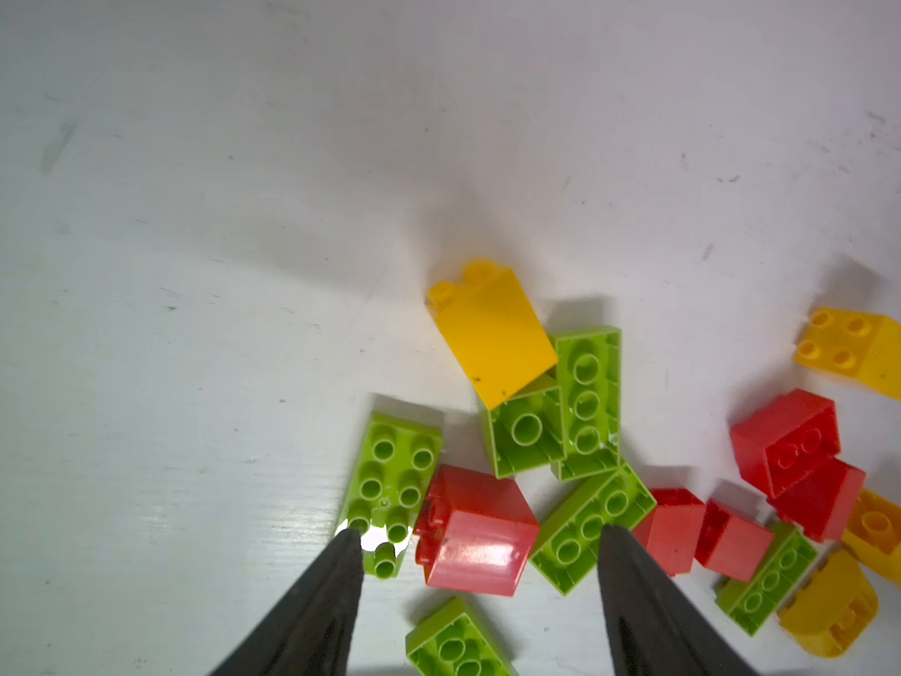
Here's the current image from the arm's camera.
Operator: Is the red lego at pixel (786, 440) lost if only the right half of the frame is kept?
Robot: No.
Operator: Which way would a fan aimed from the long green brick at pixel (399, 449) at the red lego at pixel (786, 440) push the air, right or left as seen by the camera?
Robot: Right.
